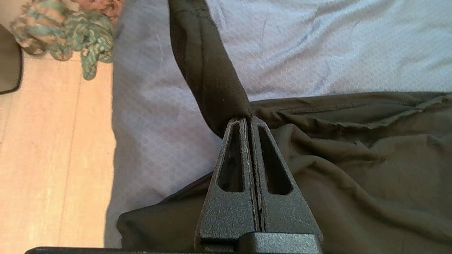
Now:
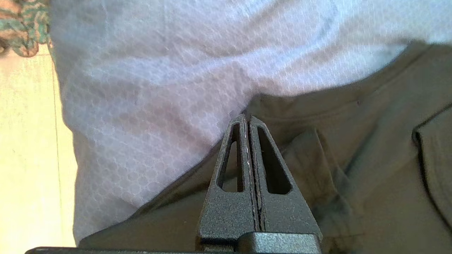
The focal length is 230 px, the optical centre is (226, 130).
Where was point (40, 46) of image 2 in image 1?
[74, 52]
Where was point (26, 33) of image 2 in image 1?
[64, 40]
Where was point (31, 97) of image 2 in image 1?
[57, 96]
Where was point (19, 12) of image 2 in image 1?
[63, 22]
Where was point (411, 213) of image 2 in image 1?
[369, 233]
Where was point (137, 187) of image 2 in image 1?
[167, 182]
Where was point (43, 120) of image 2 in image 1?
[63, 118]
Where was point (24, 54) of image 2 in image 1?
[59, 58]
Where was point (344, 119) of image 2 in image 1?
[325, 154]
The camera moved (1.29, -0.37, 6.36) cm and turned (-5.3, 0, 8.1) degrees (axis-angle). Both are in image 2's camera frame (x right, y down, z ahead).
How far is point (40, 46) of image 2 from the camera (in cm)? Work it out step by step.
Match in image 1: (74, 52)
Lens distortion: small
With the camera's turn undone = (74, 52) rotated by (5.3, 0, -8.1) degrees = (58, 51)
Parallax in x = 58 - 40 = 18 px
Pixels from centre = 58 - 226 = -168 px
Depth = (focal length · move right - pixels from centre · move ahead) / parallax = (230 · 1.29 - (-168) · 6.36) / 18 = (296.7 - (-1068.48)) / 18 = 1365.18 / 18 = 75.8 cm
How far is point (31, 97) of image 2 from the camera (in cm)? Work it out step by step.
Match in image 1: (57, 96)
Lens distortion: small
With the camera's turn undone = (57, 96) rotated by (5.3, 0, -8.1) degrees = (50, 99)
Parallax in x = 50 - 31 = 19 px
Pixels from centre = 50 - 226 = -176 px
Depth = (focal length · move right - pixels from centre · move ahead) / parallax = (230 · 1.29 - (-176) · 6.36) / 19 = (296.7 - (-1119.36)) / 19 = 1416.06 / 19 = 74.5 cm
